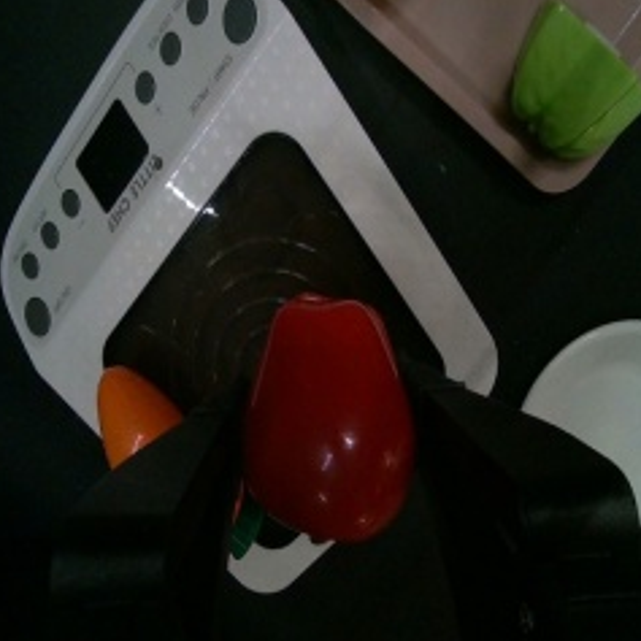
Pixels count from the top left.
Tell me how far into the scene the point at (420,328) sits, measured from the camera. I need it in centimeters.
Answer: ~22.5 centimeters
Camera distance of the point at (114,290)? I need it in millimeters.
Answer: ~225 millimeters
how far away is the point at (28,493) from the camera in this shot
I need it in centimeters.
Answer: ~27.7 centimeters
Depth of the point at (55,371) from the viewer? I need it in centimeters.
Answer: ~24.0 centimeters
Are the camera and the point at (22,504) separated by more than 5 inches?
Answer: yep
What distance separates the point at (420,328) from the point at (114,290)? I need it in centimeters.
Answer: ~16.4 centimeters
